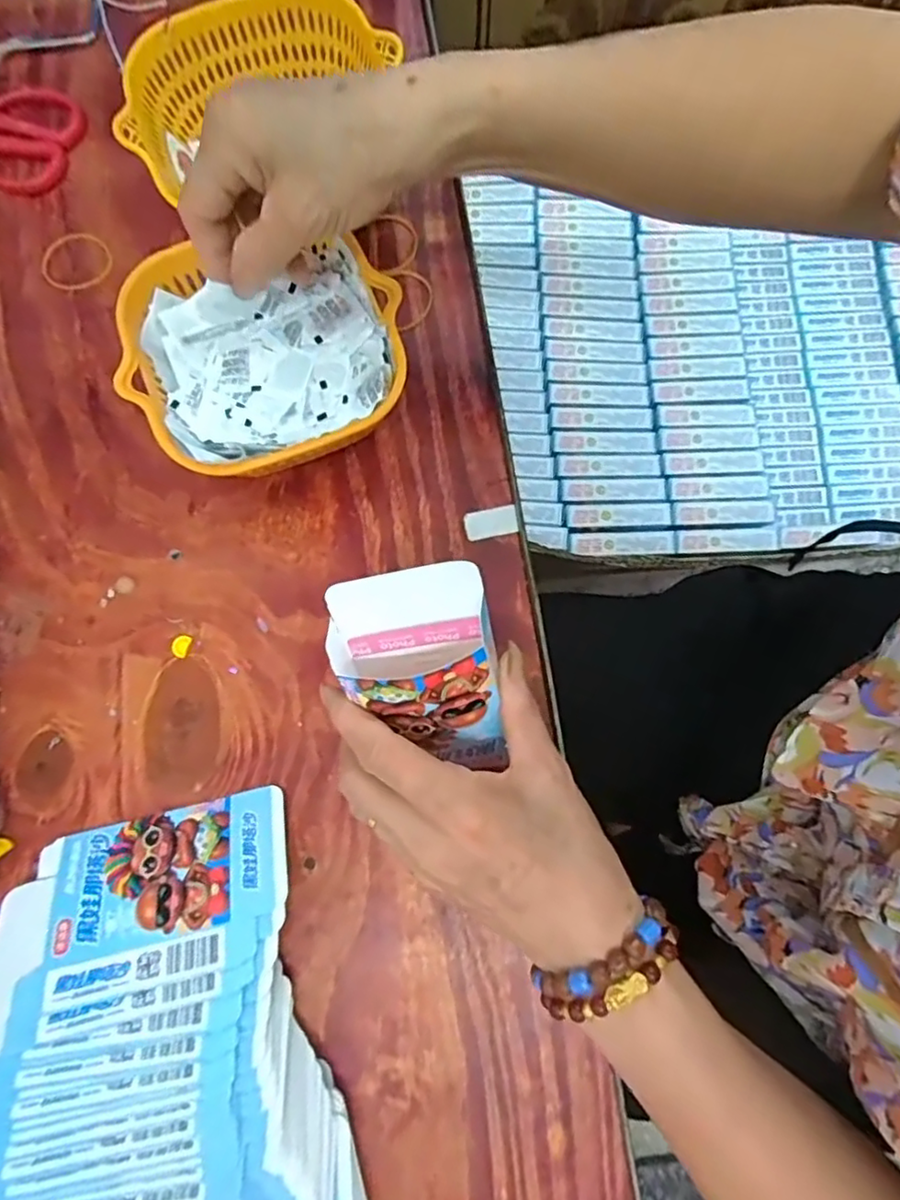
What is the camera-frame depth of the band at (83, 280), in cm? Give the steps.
Opposite edges: (40, 263), (113, 263)
Real size across the view ≈ 4.7 cm
Size in the image = 113 − 40 = 73 px
Focal length ≈ 620 px
Distance from the camera = focal length × real size ÷ size in the image = 620 × 4.7 ÷ 73 = 39.9 cm
